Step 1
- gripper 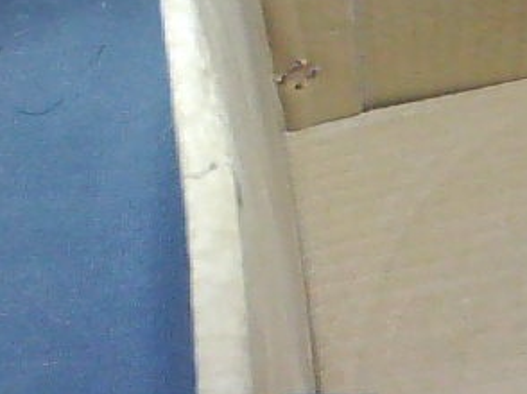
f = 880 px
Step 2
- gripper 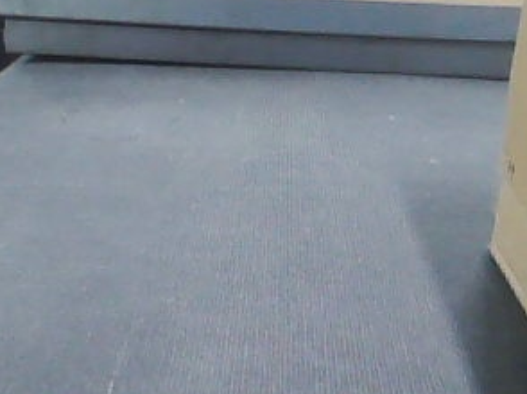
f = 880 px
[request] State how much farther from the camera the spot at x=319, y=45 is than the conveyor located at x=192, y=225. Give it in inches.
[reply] by 15.3 inches
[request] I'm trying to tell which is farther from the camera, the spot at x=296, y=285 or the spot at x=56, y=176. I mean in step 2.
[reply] I'd go with the spot at x=56, y=176.
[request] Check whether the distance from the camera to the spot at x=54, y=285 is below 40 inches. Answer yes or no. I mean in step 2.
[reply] Yes
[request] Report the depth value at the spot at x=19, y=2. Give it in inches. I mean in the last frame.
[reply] Depth: 36.7 inches.
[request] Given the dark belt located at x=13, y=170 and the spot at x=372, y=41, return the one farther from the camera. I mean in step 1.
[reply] the dark belt located at x=13, y=170
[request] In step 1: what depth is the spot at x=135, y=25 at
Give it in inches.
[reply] 29.8 inches, roughly.
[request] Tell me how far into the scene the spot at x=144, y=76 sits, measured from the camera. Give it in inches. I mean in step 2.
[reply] Its depth is about 36.5 inches.
